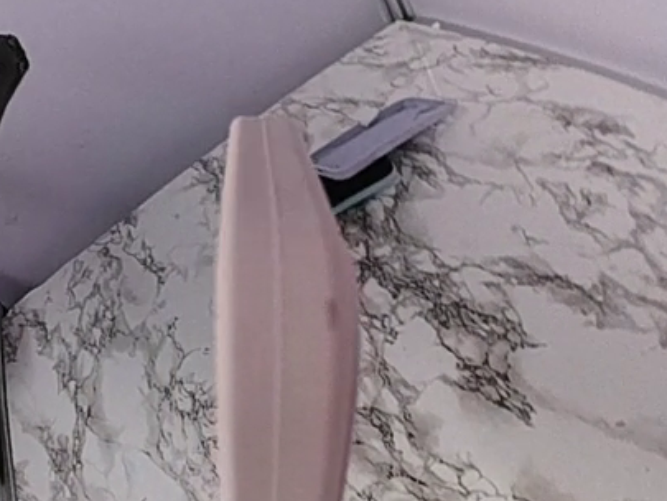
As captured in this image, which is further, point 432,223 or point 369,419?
point 432,223

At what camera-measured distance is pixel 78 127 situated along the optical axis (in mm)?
669

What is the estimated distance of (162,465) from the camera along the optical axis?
0.407 metres

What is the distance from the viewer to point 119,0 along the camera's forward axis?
629mm

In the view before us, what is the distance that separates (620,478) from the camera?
0.277 meters

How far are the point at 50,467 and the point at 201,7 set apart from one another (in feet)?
1.900

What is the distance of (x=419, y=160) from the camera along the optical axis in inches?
21.29

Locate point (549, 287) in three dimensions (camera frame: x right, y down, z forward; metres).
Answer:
(0.154, 0.025, 0.386)

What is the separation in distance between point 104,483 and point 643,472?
0.397 m

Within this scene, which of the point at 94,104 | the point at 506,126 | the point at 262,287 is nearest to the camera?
the point at 262,287

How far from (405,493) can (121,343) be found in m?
0.335

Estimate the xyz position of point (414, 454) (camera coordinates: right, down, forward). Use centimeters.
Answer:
(5.3, 12.7, 34.1)

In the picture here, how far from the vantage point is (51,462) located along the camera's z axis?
17.84 inches

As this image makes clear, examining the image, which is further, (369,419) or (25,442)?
(25,442)

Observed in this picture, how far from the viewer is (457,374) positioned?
36.9 centimetres

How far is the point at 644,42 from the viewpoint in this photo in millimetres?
480

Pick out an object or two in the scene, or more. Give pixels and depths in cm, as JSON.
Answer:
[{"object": "case", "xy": [282, 379], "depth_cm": 5.1}]

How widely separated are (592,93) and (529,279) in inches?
9.23
